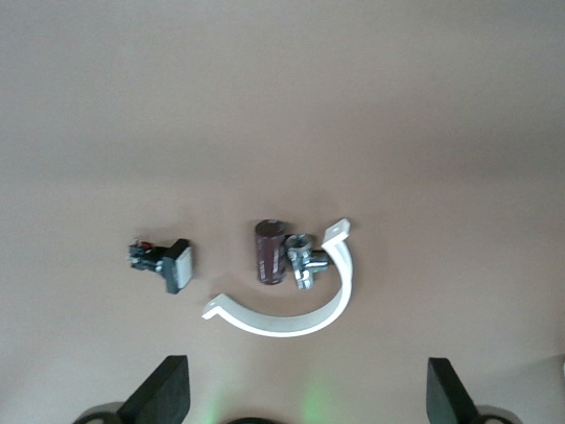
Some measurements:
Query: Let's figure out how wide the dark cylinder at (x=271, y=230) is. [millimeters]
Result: I'd estimate 27mm.
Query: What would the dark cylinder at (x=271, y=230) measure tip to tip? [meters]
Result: Around 0.066m, longest side.
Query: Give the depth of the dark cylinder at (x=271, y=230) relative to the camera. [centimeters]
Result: The dark cylinder at (x=271, y=230) sits about 38.4cm away.
